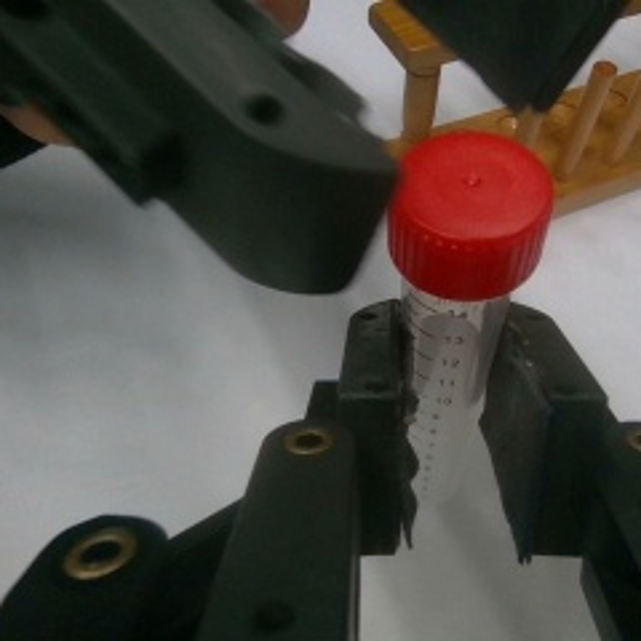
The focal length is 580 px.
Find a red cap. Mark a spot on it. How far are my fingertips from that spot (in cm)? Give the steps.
Where the fingertips would meet: at (434, 353), depth ≈ 11.2 cm
Red cap: at (474, 196), depth ≈ 5.9 cm
Ahead = object depth - fingertip depth = 5.9 - 11.2 = -5.3 cm
Right of the fingertips ≈ 0.0 cm
Down from the fingertips ≈ -1.9 cm
Straight-line distance = sqrt(ahead^2 + right^2 + down^2) = sqrt((-5.3)^2 + 0.0^2 + (-1.9)^2) = 5.6 cm
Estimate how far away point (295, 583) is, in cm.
5.0
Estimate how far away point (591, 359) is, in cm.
23.7
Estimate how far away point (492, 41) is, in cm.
8.6
